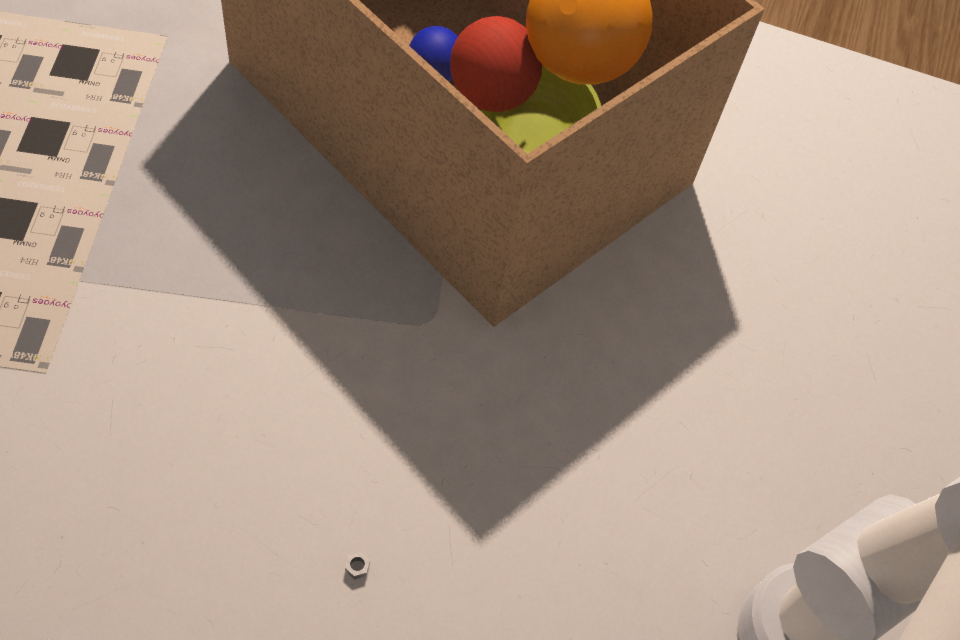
Query: What depth does the camera see the nut at pixel (357, 558) at?
Result: 643 millimetres
Query: What depth does the camera see the point at (498, 2) at?
Result: 876 millimetres
Query: What depth does the camera see the point at (952, 525) at?
Result: 437 millimetres
Query: What depth does the camera see the point at (929, 573) at?
Result: 479 millimetres
Query: What depth does the camera see the point at (543, 157) at?
Result: 605 millimetres
Query: What depth does the camera see the point at (370, 146) at?
Result: 732 millimetres
Query: What is the distance between the camera and the point at (841, 529)?
Result: 543 millimetres
